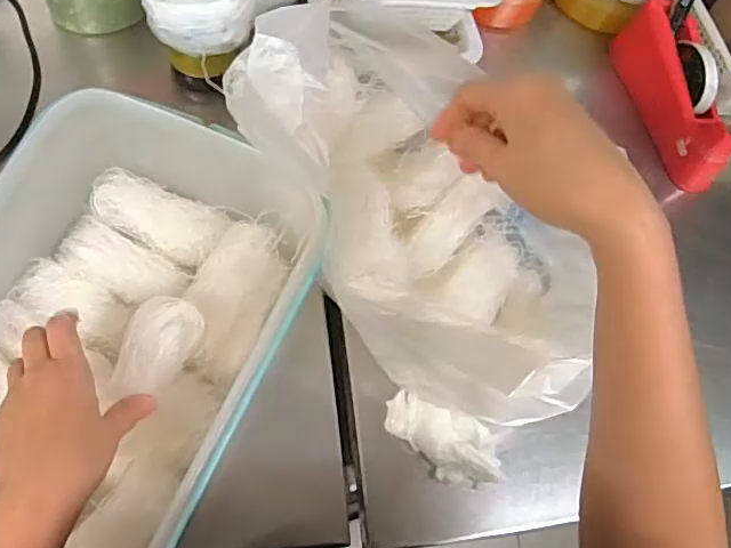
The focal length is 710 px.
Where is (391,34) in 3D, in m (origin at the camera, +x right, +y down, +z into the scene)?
(0.025, -0.187, 0.531)

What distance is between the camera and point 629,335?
325 millimetres

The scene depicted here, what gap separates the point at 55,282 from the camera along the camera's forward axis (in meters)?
0.535

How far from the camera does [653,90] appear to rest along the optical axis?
28.53 inches

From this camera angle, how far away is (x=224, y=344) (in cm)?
52.5

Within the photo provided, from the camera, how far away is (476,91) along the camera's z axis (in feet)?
1.287

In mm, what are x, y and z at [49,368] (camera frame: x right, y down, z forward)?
(-187, 55, 387)

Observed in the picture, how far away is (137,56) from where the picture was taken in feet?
2.398

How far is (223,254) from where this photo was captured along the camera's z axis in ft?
1.778

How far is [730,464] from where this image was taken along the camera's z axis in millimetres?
659

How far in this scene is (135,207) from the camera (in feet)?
1.887
